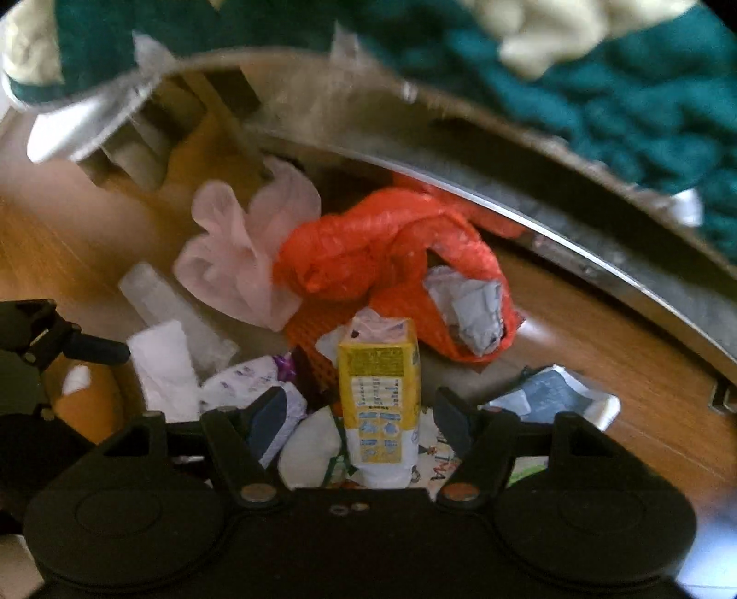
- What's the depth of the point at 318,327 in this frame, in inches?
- 11.2 inches
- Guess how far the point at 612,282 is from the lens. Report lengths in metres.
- 0.187 metres
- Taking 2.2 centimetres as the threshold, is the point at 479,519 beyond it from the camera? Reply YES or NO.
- YES
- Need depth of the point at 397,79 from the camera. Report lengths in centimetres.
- 11.3 centimetres
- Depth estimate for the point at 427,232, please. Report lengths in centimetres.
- 23.1 centimetres
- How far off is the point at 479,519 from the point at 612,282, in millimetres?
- 211 millimetres
